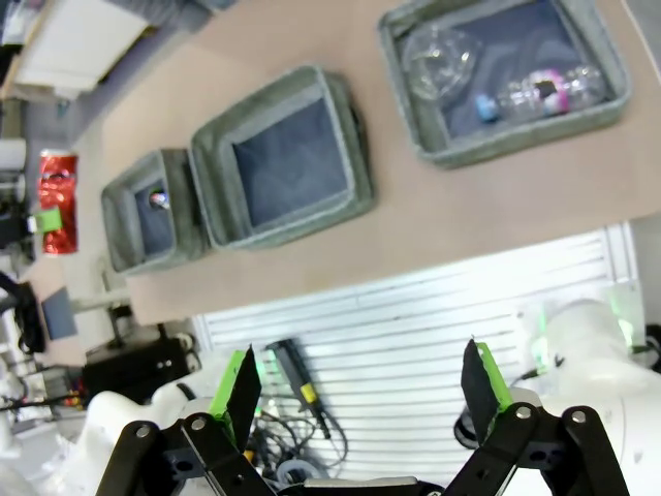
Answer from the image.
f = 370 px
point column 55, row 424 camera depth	1935 millimetres
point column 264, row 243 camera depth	618 millimetres
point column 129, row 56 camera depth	2444 millimetres
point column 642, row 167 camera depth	352 millimetres
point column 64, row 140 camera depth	3135 millimetres
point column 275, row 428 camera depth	896 millimetres
